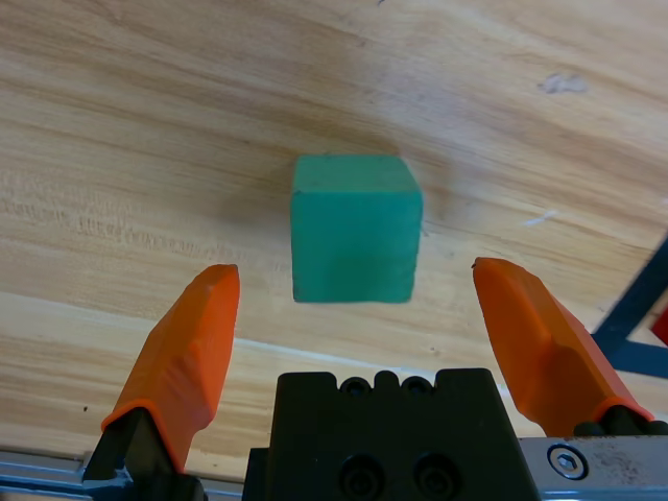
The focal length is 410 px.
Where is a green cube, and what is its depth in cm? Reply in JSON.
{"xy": [355, 243], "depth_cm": 12.9}
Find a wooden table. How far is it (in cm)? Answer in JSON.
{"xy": [126, 125], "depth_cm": 14.9}
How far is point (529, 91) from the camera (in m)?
0.147
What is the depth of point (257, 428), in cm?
23.2
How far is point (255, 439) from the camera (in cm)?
23.7
